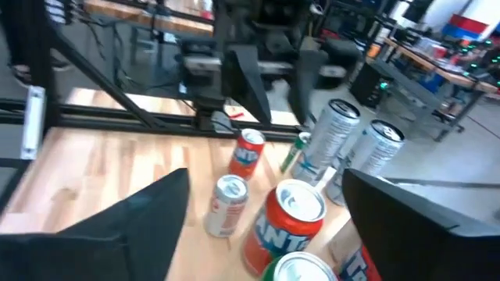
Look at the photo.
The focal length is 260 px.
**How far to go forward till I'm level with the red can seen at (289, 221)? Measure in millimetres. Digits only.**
109

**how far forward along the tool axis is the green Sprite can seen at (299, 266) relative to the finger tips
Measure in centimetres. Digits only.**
5.8

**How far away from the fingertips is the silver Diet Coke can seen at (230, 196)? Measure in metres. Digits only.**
0.334

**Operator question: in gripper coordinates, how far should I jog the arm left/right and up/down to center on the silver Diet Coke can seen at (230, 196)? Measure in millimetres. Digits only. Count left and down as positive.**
43, 189

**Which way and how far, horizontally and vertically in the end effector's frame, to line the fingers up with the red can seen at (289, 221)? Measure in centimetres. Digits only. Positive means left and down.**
-2.9, 10.9

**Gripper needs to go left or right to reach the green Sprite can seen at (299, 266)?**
right

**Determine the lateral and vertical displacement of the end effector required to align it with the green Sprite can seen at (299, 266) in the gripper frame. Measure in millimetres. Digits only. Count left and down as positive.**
-30, 113

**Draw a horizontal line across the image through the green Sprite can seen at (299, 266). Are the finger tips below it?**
no

